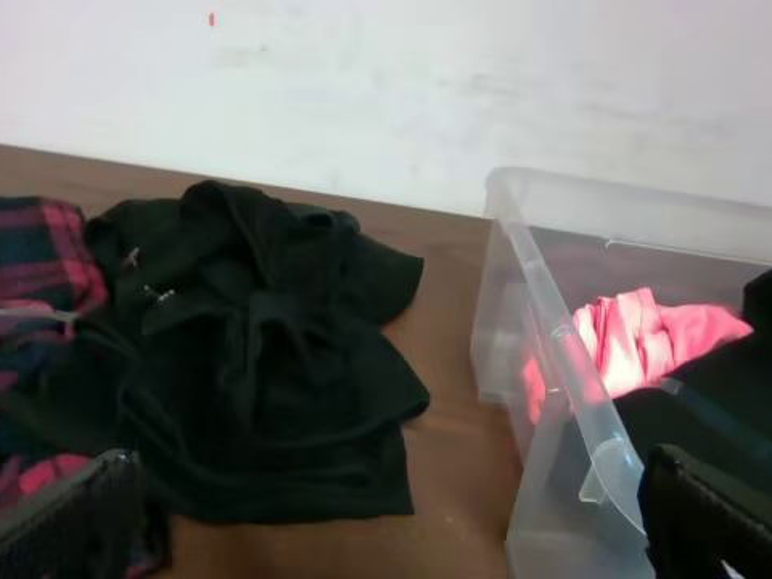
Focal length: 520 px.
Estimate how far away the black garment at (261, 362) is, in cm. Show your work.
Real size ≈ 19.3 cm
Opposite edges: (84, 317), (425, 405)
Size in pixels = √((425 − 84)² + (405 − 317)²) = 352 px
Distance = focal length × real size / size in pixels = 520 × 19.3 / 352 = 28.5 cm
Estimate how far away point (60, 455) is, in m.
0.221
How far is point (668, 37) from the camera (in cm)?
50.4
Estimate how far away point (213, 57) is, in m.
0.537
